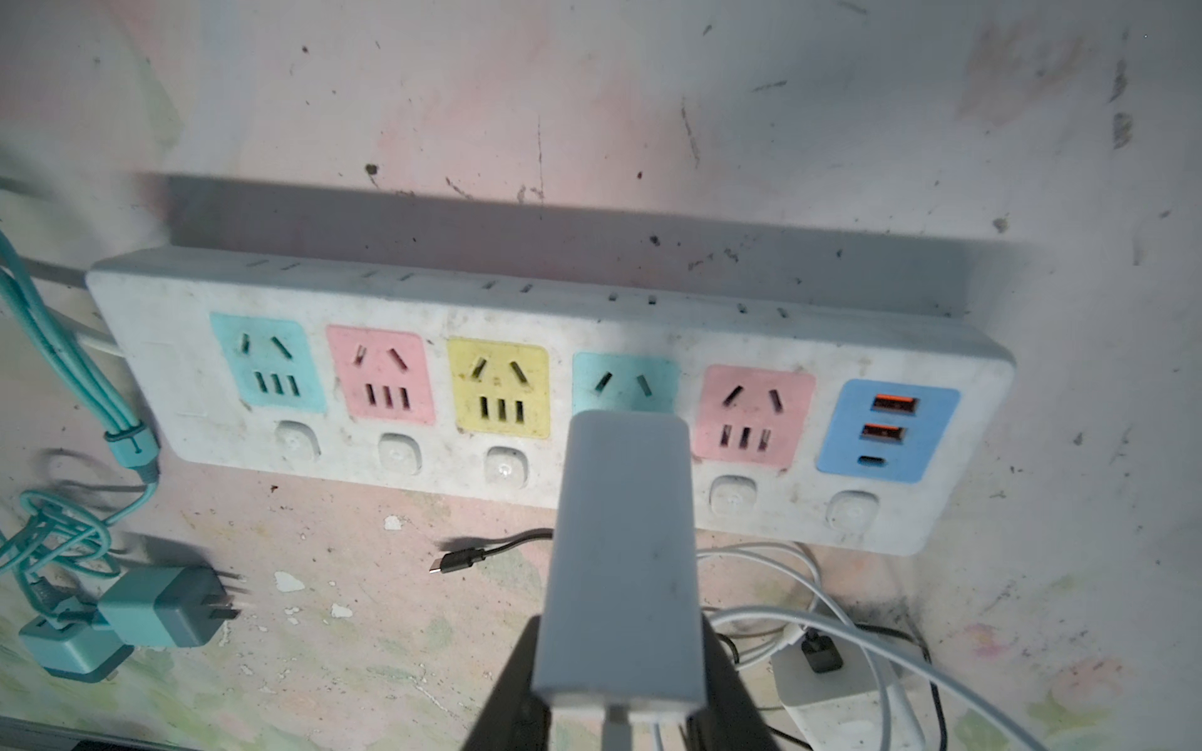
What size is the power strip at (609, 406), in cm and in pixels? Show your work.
Real span ≈ 30.0 cm
Opposite edges: (127, 360), (978, 442)
Apparent span = √((978 - 127)² + (442 - 360)²) = 855 px
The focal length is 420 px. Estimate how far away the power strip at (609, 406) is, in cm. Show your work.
Distance = focal length · real span / apparent span = 420 · 30.0 / 855 = 14.7 cm
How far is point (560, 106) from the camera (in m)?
0.134
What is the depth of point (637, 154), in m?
0.138
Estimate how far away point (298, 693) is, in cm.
32.2
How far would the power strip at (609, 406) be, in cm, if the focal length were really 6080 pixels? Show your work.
Distance = focal length · real span / apparent span = 6080 · 30.0 / 855 = 213.3 cm
